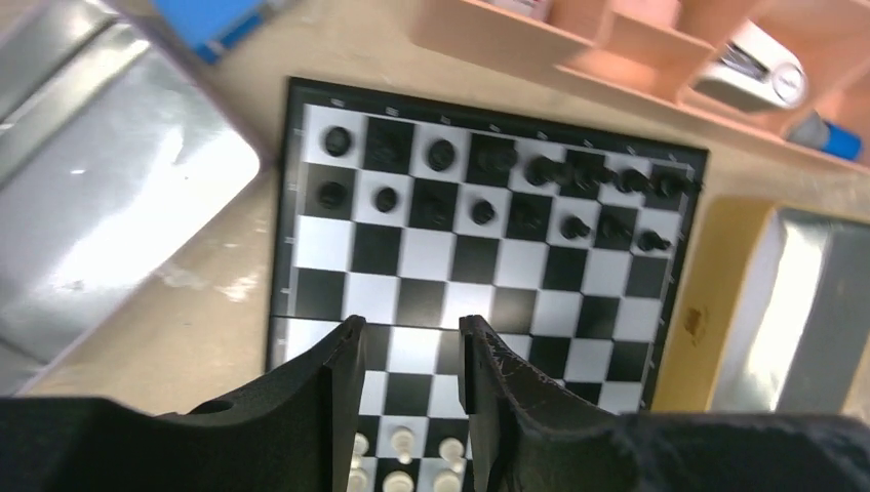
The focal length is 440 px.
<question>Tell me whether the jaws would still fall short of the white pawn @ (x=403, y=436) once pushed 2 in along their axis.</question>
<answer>no</answer>
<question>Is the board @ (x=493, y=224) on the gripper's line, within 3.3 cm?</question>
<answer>no</answer>
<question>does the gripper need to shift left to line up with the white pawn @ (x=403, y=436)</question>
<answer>yes</answer>
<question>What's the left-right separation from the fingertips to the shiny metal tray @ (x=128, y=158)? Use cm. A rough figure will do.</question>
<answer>left by 17 cm</answer>
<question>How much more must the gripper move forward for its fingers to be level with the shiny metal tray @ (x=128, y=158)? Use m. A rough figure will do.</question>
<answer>about 0.13 m</answer>
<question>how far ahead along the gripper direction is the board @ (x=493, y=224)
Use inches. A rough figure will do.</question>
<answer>about 5 in</answer>
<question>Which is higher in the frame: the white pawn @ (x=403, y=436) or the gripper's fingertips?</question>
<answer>the gripper's fingertips</answer>
